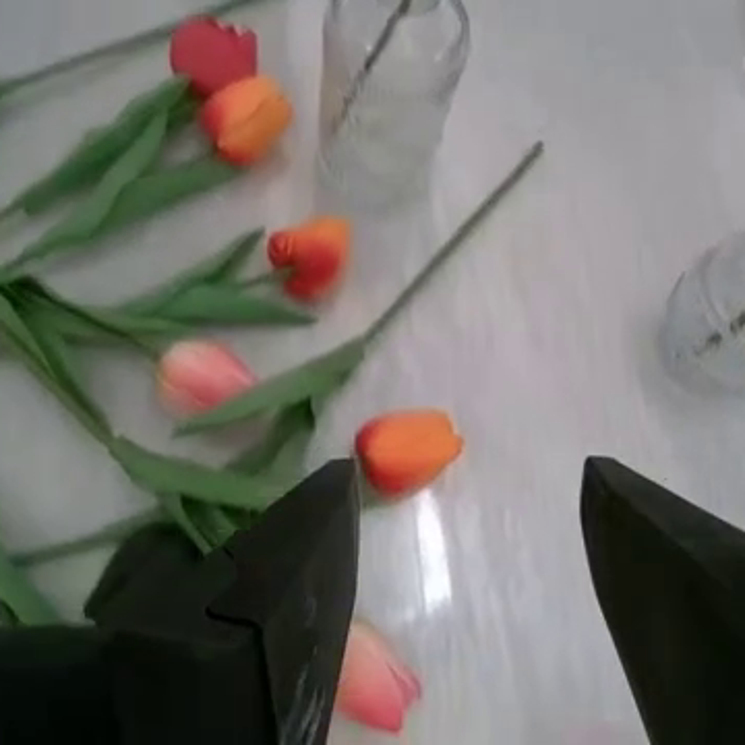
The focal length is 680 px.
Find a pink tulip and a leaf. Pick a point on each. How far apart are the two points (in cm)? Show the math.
Pink tulip: at (203, 375), depth ≈ 27.4 cm
Leaf: at (319, 375), depth ≈ 29.7 cm
Gap in the image plane ≈ 4.4 cm
Depth gap = 29.7 − 27.4 = 2.3 cm
Distance = √(gap in the image plane² + depth gap²) = √(4.4² + 2.3²) = 5.0 cm
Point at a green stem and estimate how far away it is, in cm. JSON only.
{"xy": [462, 234], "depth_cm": 35.7}
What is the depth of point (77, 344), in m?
0.30
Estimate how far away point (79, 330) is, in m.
0.30
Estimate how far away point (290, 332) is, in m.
0.32
